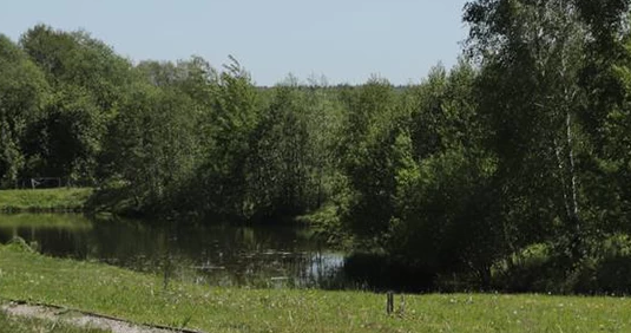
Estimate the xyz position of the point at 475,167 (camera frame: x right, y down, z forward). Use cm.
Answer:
(731, 6, 5190)

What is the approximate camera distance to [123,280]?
3420 centimetres

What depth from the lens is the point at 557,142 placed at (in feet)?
155

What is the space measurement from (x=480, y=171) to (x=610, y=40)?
25.9 ft

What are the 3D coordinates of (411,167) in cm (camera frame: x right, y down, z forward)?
(499, 6, 5921)

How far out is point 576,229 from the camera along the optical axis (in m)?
46.2

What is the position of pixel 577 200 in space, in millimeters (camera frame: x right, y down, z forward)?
(10824, 1450, 47565)

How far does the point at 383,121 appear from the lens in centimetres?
7894

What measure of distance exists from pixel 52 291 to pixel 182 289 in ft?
12.7

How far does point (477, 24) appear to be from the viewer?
4841cm

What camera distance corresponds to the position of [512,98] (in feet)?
153

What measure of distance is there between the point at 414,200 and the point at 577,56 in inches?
425

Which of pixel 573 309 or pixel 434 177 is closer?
pixel 573 309

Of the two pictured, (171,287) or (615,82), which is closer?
(171,287)

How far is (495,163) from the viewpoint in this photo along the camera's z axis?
50.0 meters

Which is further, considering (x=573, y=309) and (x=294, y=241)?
(x=294, y=241)

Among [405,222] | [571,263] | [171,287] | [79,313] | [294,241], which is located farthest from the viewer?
[294,241]

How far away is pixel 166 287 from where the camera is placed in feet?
101

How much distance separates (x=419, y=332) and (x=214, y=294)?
8736mm

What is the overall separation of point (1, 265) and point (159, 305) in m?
14.6

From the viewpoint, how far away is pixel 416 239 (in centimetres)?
5319

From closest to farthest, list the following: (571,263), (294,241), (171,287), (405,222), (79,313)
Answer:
(79,313), (171,287), (571,263), (405,222), (294,241)

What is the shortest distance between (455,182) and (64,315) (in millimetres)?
30608
